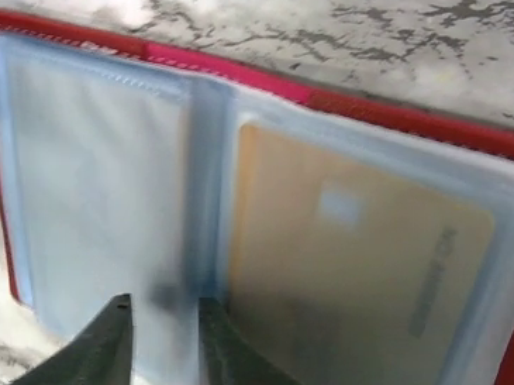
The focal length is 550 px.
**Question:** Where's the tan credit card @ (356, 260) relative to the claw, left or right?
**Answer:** My answer: right.

